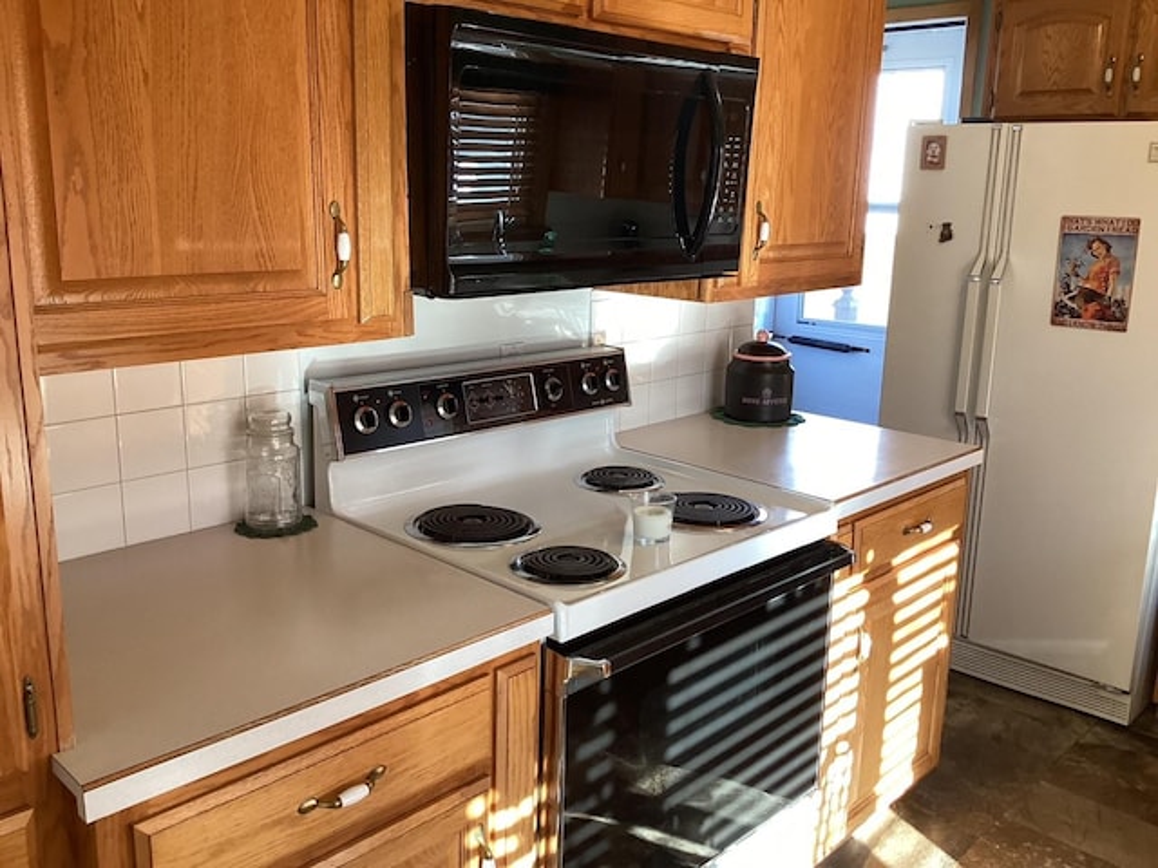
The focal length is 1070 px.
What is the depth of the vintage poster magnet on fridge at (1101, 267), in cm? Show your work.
Edge pixels: (1101, 216), (1089, 329)
Physical size ≈ 30.7 cm
Apparent size = sqrt((1101 - 1089)^2 + (329 - 216)^2) = 114 px
Distance from the camera = focal length * physical size / apparent size = 1070 * 30.7 / 114 = 288.1 cm
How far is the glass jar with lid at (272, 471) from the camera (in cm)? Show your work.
Edge pixels: (273, 408), (272, 534)
Physical size ≈ 21.2 cm
Apparent size = sqrt((273 - 272)^2 + (534 - 408)^2) = 126 px
Distance from the camera = focal length * physical size / apparent size = 1070 * 21.2 / 126 = 180.0 cm
